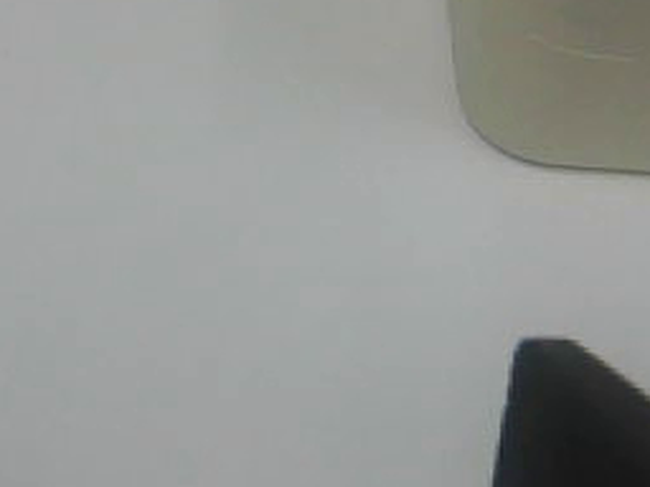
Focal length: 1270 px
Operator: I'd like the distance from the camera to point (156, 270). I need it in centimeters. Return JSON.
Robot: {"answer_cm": 43.0}
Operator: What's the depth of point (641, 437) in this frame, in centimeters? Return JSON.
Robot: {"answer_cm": 10.3}
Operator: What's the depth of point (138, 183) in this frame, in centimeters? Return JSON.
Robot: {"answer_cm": 44.8}
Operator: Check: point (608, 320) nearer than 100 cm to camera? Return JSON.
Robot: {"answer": true}
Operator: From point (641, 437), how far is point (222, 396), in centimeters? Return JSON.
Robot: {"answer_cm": 31.1}
